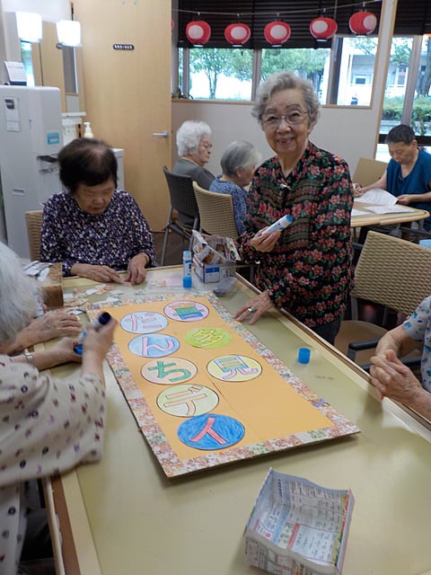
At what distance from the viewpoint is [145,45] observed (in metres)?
4.92

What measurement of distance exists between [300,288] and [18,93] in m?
3.18

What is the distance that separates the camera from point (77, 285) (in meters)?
1.82

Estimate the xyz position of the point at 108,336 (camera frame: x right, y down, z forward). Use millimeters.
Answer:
(-263, 120, 1186)

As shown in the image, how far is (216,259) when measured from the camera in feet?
6.00

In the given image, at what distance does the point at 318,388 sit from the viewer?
3.88ft

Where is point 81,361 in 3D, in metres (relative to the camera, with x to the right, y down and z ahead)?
(-0.35, 0.19, 1.27)

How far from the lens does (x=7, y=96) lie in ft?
12.3

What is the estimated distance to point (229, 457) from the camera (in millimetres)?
923

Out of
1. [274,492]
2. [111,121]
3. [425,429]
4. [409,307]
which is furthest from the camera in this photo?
[111,121]

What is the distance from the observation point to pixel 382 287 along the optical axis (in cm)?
205

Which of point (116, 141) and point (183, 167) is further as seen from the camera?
point (116, 141)

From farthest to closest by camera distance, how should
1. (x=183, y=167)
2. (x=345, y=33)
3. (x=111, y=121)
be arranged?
(x=345, y=33), (x=111, y=121), (x=183, y=167)

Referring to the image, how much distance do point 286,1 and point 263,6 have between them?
0.31 m

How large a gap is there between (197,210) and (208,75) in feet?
14.0

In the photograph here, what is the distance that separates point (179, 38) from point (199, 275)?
20.1 ft

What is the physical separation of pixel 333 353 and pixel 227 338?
30 cm

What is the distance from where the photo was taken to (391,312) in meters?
3.16

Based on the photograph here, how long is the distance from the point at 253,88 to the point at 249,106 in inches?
64.1

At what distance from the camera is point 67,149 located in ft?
6.17

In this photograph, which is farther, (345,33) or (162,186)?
(345,33)

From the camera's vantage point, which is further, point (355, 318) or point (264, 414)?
point (355, 318)

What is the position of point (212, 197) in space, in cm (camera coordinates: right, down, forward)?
(-2, -58, 309)
